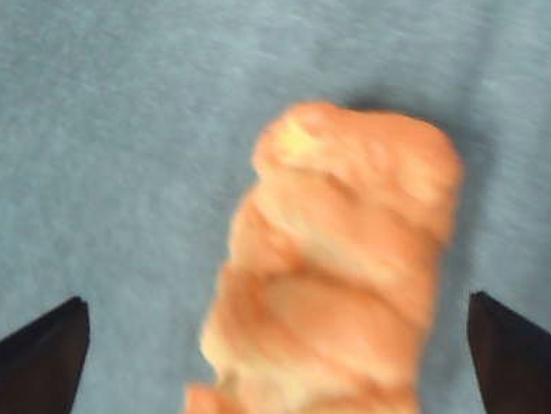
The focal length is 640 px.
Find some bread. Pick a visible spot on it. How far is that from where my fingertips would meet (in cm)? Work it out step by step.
Where the fingertips would meet: pixel (282, 315), depth ≈ 12.3 cm
Bread: pixel (323, 314), depth ≈ 15.1 cm
Ahead = object depth - fingertip depth = 15.1 - 12.3 = 2.8 cm
Right of the fingertips ≈ 1.0 cm
Down from the fingertips ≈ 0.6 cm
Total distance = sqrt(ahead^2 + right^2 + down^2) = sqrt(2.8^2 + 1.0^2 + 0.6^2) = 3.0 cm
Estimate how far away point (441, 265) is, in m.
0.189
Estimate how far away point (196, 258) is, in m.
0.202
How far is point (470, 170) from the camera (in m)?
0.193
